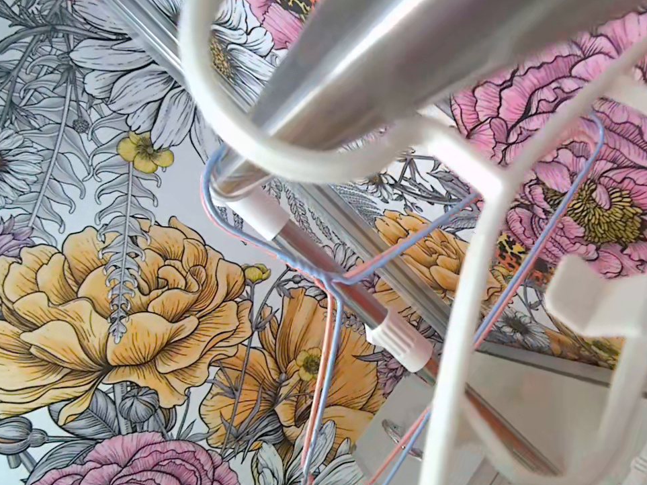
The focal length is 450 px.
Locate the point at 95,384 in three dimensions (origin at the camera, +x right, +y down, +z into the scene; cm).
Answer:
(-31.6, 19.3, 72.1)

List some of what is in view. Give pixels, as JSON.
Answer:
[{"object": "white hanger", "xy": [614, 301]}]

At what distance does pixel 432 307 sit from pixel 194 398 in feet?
1.466

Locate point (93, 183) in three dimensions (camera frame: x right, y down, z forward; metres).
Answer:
(-0.314, -0.075, 0.730)

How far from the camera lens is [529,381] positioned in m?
0.713

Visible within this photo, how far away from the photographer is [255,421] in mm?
789

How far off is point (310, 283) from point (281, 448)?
27.1cm

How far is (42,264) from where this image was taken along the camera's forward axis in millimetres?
707

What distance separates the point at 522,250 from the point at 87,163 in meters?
0.616

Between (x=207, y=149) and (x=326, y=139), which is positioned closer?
(x=326, y=139)

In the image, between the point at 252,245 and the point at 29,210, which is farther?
the point at 252,245

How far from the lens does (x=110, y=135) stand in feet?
2.427

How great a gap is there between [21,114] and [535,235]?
68.9 centimetres

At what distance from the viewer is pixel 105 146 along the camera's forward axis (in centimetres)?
73.6

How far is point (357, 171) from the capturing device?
0.078m

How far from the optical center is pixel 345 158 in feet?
0.254

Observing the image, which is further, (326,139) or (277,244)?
(277,244)

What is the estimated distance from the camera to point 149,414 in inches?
29.15
